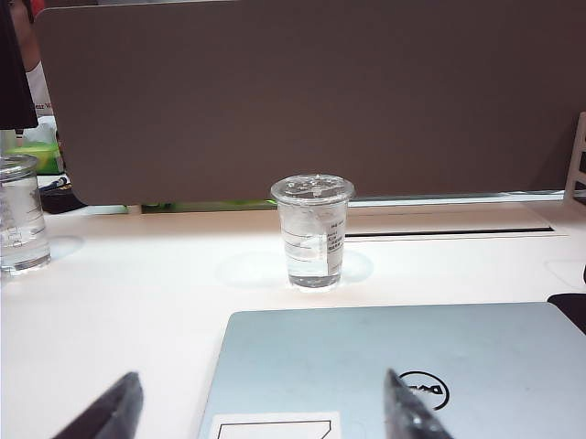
If a robot asked for the item further left, in the camera's view, chose wrongly, which did it take, the laptop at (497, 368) or the cup?
Answer: the laptop
If the arm must grab whichever item is horizontally nearer the right edge of the image, which does it take, the laptop or the cup?
Answer: the laptop
Reading the image from its top edge downward, does the laptop come before the cup?
Answer: no
